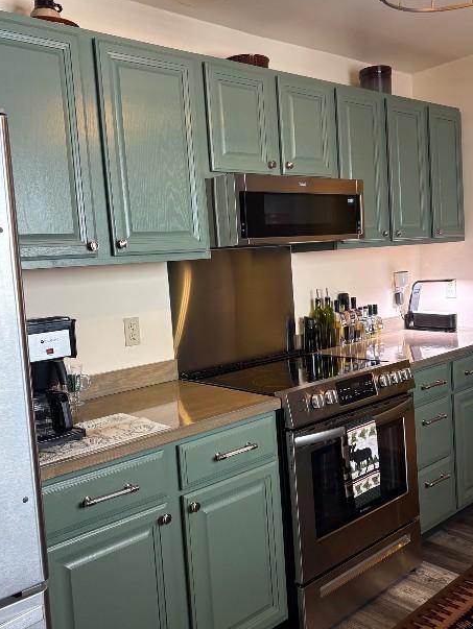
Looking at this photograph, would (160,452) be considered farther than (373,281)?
No

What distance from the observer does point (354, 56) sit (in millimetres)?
3572

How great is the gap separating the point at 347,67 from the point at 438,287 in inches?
59.8

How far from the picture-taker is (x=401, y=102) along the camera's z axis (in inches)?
133

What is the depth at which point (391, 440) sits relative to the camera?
8.65ft

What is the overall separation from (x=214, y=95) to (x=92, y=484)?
158 centimetres

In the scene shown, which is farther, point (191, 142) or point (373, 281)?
point (373, 281)

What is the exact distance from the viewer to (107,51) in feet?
7.06

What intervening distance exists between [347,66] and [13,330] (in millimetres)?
2895

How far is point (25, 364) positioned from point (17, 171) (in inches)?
31.9

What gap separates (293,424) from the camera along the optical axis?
2.23 meters

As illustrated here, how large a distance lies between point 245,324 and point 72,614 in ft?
5.21

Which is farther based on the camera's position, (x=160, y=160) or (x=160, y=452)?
(x=160, y=160)

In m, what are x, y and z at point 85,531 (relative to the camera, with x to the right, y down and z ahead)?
(-0.42, 0.61, 1.74)

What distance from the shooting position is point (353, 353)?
304 centimetres

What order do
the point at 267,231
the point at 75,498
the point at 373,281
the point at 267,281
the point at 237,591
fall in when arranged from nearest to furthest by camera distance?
the point at 75,498, the point at 237,591, the point at 267,231, the point at 267,281, the point at 373,281

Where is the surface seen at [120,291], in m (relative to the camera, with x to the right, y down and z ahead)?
(-0.48, -0.10, 2.58)

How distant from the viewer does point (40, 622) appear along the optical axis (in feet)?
4.82

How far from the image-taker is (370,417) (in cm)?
250

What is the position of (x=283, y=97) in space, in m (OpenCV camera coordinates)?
(0.21, -0.97, 2.75)

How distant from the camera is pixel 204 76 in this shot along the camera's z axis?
2448 millimetres

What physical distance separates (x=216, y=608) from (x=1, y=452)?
108 cm

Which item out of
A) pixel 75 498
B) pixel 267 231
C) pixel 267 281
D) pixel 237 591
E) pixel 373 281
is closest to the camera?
pixel 75 498
